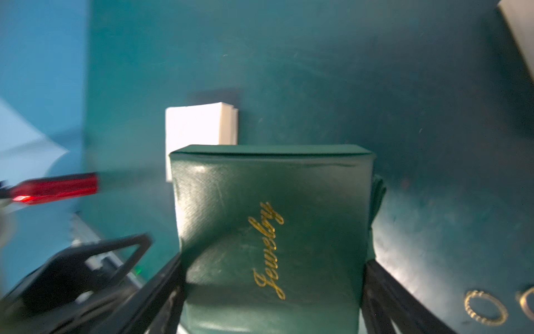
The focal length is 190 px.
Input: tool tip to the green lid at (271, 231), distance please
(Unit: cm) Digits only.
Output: 3.1
